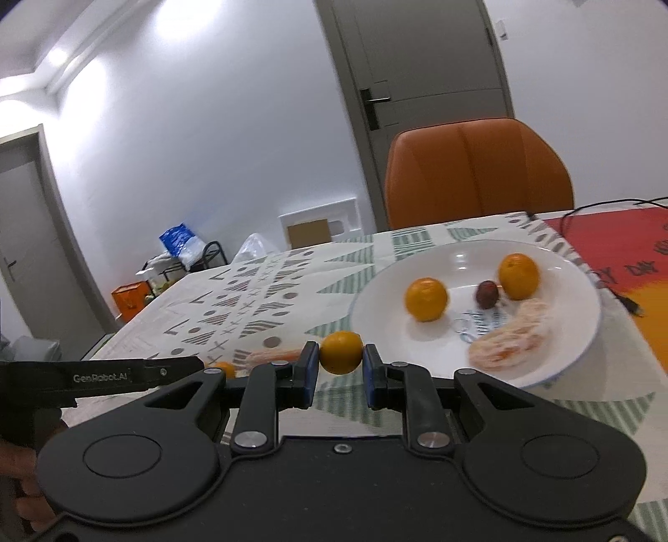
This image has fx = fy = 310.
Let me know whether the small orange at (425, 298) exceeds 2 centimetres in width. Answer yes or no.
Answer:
Yes.
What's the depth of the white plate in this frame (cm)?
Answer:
24.2
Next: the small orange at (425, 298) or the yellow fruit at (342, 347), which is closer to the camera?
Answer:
yellow fruit
